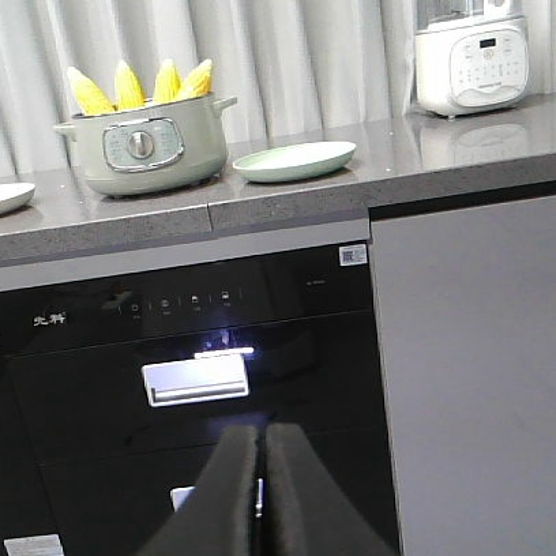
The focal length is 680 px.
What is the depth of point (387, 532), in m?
1.198
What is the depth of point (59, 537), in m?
1.274
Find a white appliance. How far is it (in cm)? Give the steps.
Location: (470, 41)
Edges: (416, 58), (528, 58)
Span in pixels = 528 - 416 = 112 px
Actual span ≈ 21.5 cm
Distance = focal length · actual span / span in pixels = 680 · 21.5 / 112 = 130.5 cm
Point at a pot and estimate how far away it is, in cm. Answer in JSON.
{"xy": [149, 149], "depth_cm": 102.8}
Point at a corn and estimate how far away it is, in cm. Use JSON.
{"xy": [89, 94], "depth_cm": 113.0}
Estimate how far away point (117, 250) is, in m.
1.055
